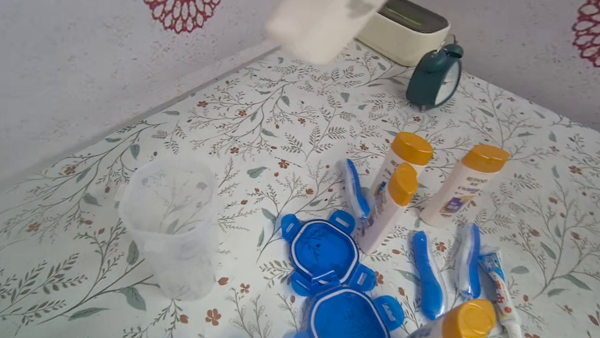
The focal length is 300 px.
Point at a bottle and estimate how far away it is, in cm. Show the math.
Pixel: (483, 161)
Edges: (450, 172), (474, 196)
Span in the image = √((474 - 450)² + (196 - 172)²) = 34 px
Actual span ≈ 3.9 cm
Depth = focal length × actual span / span in the image = 300 × 3.9 / 34 = 34.4 cm
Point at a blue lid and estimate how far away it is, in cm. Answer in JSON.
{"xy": [350, 321], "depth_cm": 32.2}
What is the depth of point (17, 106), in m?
0.381
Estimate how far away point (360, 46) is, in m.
0.701
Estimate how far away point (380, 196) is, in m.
0.334
